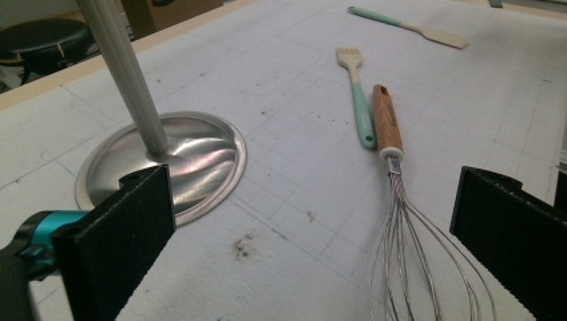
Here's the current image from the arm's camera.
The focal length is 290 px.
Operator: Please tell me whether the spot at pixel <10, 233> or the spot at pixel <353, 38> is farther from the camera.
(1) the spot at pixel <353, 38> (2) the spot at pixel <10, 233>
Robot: (1)
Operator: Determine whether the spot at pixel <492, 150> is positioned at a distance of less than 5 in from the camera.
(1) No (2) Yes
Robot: (1)
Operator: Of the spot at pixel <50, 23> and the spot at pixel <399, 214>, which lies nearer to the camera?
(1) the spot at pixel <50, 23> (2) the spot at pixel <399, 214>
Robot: (2)
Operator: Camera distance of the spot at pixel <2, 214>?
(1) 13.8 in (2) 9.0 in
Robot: (2)
